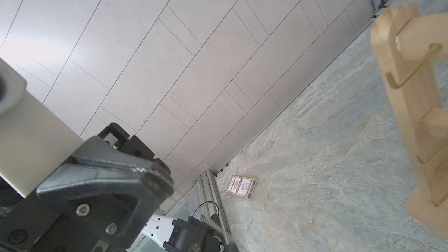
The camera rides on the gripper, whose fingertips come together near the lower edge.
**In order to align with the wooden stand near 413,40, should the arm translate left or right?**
Right

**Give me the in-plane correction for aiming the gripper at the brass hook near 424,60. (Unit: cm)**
Right by 13.7 cm, up by 8.2 cm

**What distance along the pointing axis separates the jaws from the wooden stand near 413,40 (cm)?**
7.8 cm

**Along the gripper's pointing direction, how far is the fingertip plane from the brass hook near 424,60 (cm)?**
6.8 cm

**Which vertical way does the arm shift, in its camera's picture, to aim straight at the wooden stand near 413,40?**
Up

